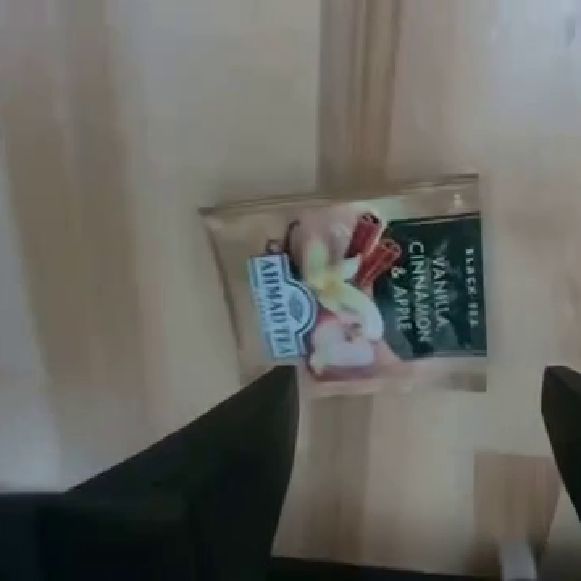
Input: The pale apple tea sachet right of the gripper? Reply YES or NO.
Output: NO
